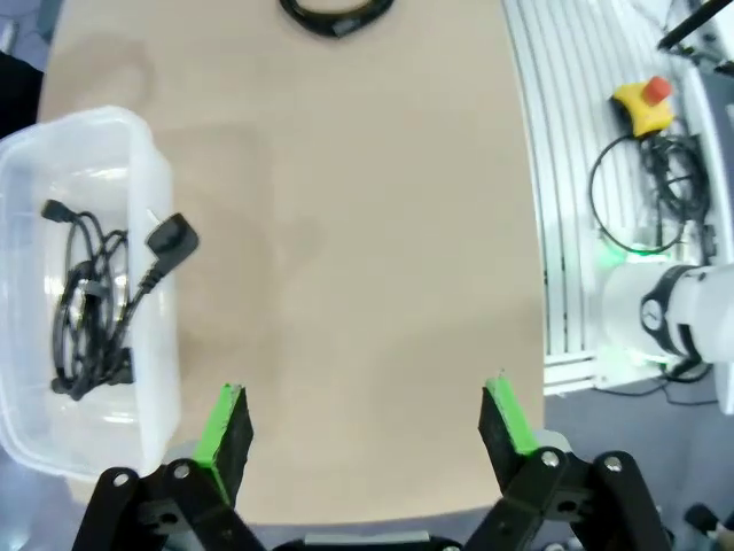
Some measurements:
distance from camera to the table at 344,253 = 16.0 inches
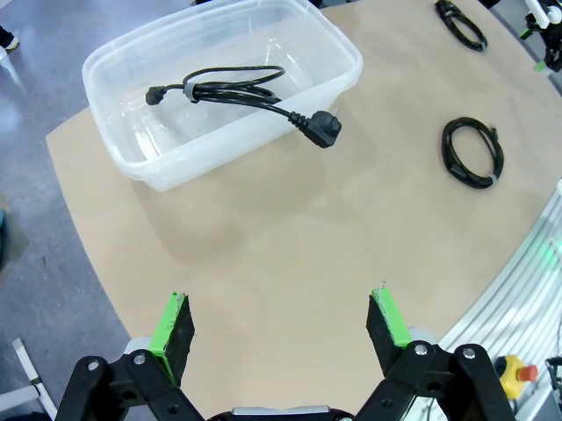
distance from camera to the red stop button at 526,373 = 18.0 inches
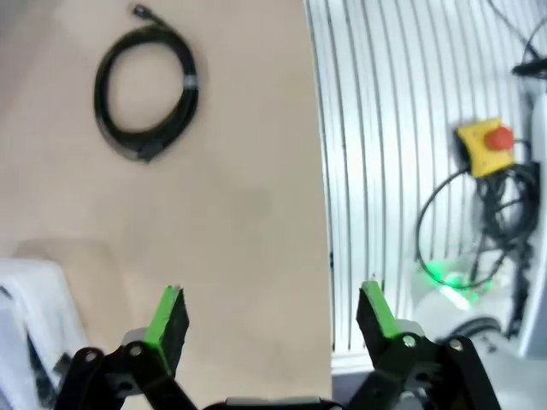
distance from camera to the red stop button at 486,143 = 15.0 inches
